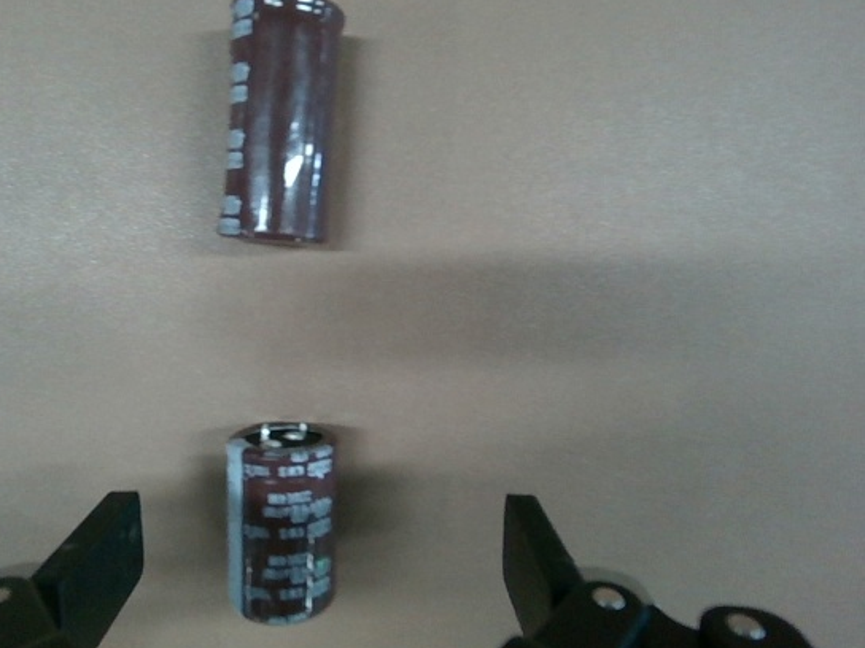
Robot, is the dark brown electrolytic capacitor near (287, 30) under 4 inches from your finger tips?
A) Yes
B) No
Answer:
B
